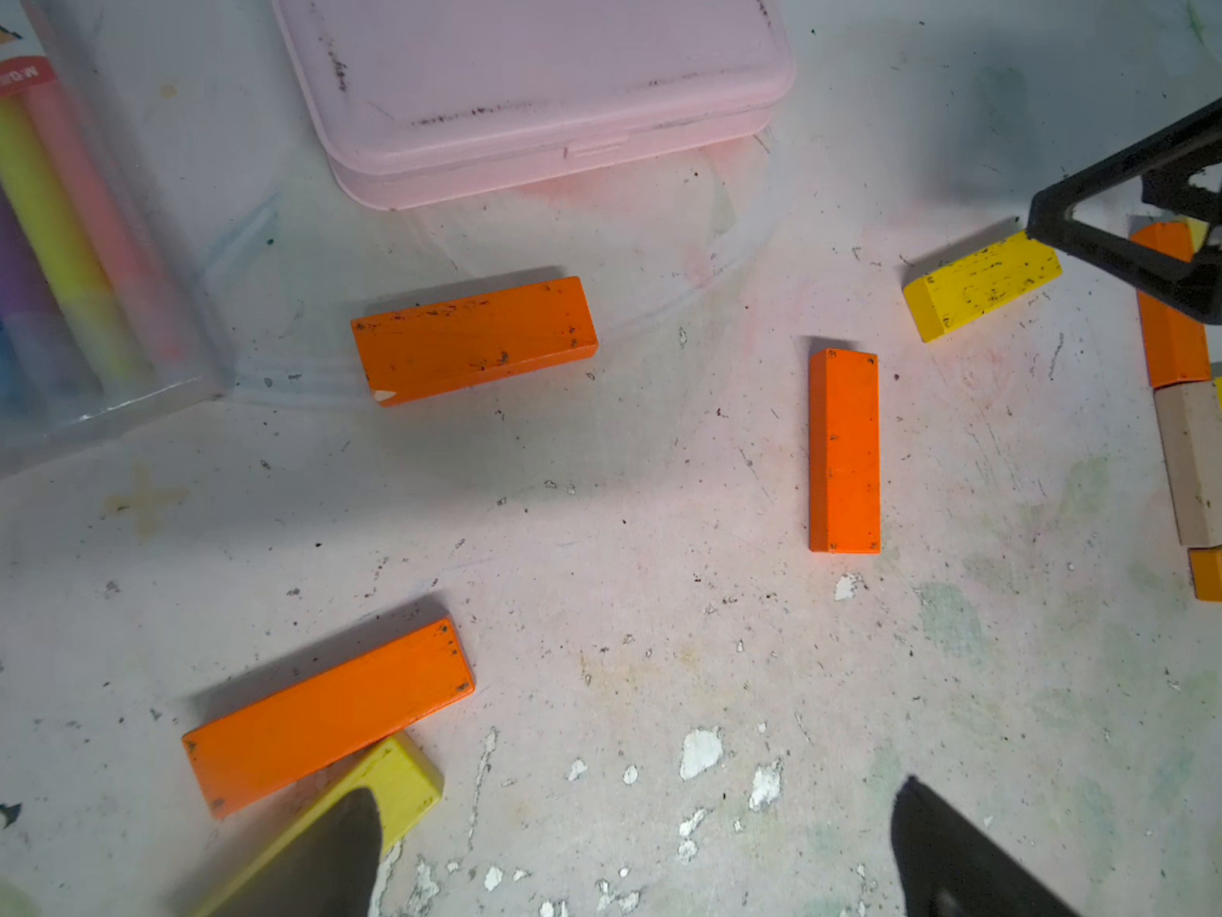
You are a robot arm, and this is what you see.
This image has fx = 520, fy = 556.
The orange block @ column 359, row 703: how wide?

2.7 centimeters

